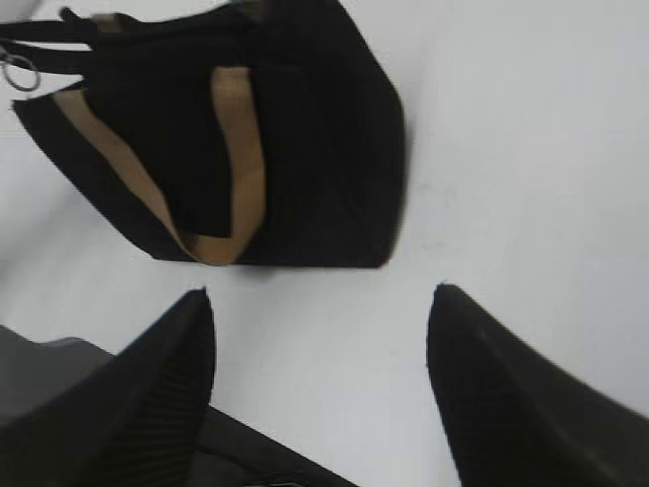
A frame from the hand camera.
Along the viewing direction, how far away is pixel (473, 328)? 9.6 centimeters.
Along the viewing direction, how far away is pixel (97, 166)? 38.6 centimeters.
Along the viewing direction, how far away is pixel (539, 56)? 44.7 centimeters.
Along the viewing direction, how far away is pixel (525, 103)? 43.0 centimeters.
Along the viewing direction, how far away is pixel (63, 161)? 39.3 centimeters.
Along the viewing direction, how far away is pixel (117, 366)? 8.5 centimeters.
